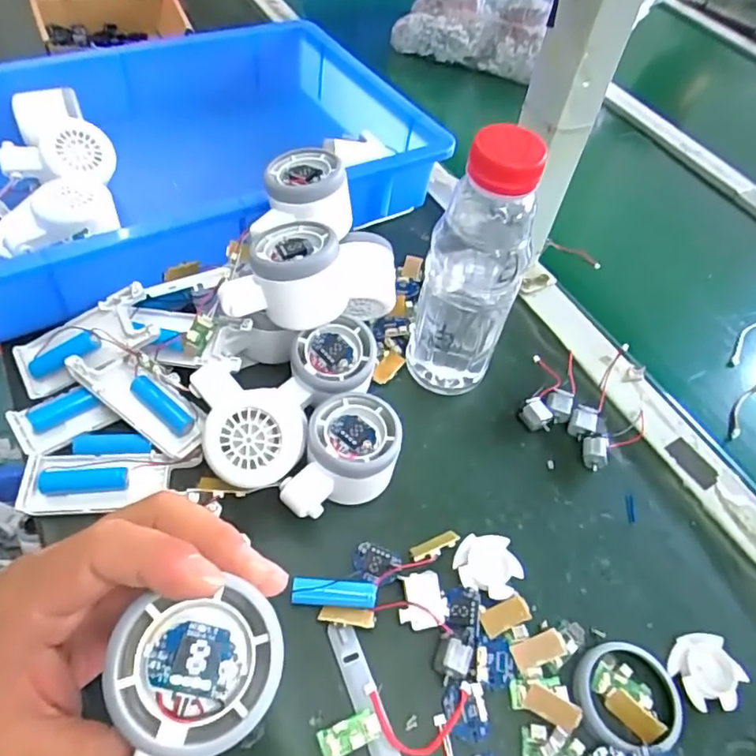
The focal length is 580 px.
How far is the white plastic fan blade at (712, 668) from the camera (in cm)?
34.4
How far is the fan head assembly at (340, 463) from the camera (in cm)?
37.8
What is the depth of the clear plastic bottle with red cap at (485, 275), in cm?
39.2
